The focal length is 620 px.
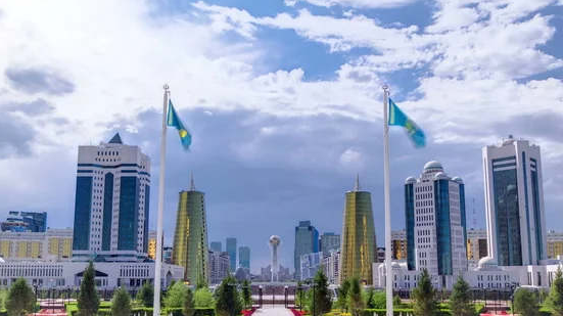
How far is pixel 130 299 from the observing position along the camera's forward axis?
4982 cm

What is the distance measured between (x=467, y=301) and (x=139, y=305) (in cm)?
3864

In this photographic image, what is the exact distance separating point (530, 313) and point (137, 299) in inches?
1762

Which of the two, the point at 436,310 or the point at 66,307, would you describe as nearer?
the point at 436,310

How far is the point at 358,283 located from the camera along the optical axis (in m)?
58.8

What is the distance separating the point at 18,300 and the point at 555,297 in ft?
145

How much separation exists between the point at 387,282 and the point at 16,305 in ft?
98.0

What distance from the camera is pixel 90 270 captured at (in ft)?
166

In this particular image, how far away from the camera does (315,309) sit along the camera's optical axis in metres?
55.8

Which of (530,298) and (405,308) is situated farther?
(405,308)

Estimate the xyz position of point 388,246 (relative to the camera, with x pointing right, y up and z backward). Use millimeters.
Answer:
(8320, -6897, -47984)

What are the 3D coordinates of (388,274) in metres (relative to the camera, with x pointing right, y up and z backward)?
(8.50, -9.23, -49.00)

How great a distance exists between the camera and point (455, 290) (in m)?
50.1

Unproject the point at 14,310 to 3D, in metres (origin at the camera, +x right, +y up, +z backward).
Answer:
(-21.51, -12.28, -49.43)

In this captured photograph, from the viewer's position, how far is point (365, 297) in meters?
60.9

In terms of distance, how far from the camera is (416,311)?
50391 millimetres

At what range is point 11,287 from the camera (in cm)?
5028

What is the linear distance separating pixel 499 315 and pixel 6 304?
4631 cm

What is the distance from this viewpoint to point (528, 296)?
52976 millimetres

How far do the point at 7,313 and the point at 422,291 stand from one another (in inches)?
1329

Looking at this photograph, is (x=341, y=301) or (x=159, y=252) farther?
(x=341, y=301)
